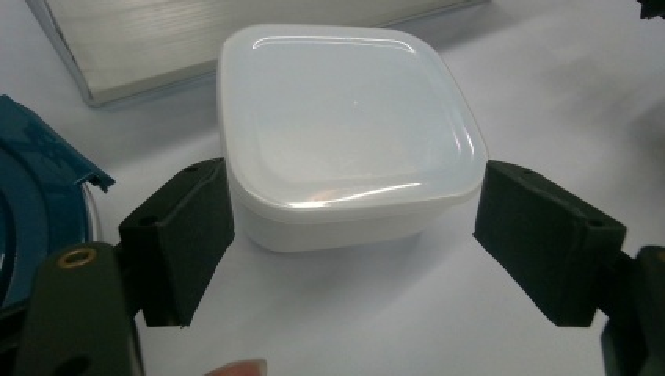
Does the camera see pixel column 140, row 54 at a greater distance than pixel column 502, row 91? Return a boolean.
Answer: false
Does pixel column 154, row 77 sit beyond the 50 cm mark from the camera? Return a boolean.
Answer: false
I'd like the distance from the camera to pixel column 512, row 122. Measure in centimetres.
Answer: 27.7 cm
Looking at this photo, what's the depth of pixel column 563, row 38? Measure in centimetres.
Answer: 36.4 cm
Pixel column 5, row 198 or pixel column 209, row 60: which one is farther away from the camera?
Answer: pixel column 209, row 60
Estimate the true distance between pixel column 563, row 38 and pixel column 5, row 198. Measure in centimetres.
Answer: 46.7 cm
Pixel column 140, row 54 to pixel column 512, row 122, how far? Measure in centimetres.
Answer: 27.8 cm
